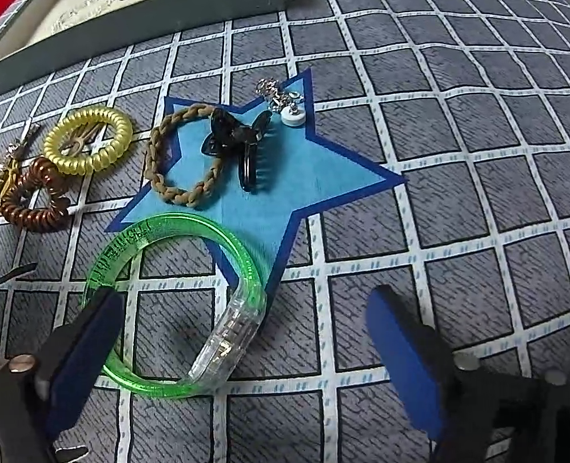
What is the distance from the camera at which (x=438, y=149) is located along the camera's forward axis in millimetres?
154

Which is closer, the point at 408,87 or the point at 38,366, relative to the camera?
the point at 38,366

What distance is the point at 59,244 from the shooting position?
15.3 centimetres

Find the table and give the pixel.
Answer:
(510, 162)

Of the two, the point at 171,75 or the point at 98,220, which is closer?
the point at 98,220

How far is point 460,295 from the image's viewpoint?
0.412ft

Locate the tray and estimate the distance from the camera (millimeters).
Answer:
(138,4), 192 millimeters

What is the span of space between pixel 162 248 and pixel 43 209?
76mm

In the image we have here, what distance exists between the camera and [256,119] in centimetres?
16.0

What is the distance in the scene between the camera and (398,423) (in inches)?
4.25

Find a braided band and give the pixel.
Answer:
[184, 156]

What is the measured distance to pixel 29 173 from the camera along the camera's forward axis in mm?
154

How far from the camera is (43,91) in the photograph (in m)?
0.216

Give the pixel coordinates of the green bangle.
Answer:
[178, 304]

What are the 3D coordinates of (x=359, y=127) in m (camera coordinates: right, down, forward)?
(0.038, -0.050, 0.165)

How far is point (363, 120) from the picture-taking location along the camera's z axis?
16.7cm

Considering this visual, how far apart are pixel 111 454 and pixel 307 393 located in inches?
3.24

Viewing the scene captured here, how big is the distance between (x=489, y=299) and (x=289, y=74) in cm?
15.5

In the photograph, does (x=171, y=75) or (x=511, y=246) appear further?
(x=171, y=75)

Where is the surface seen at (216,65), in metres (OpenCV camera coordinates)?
(-0.041, -0.102, 0.197)

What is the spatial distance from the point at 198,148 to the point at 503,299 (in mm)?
157
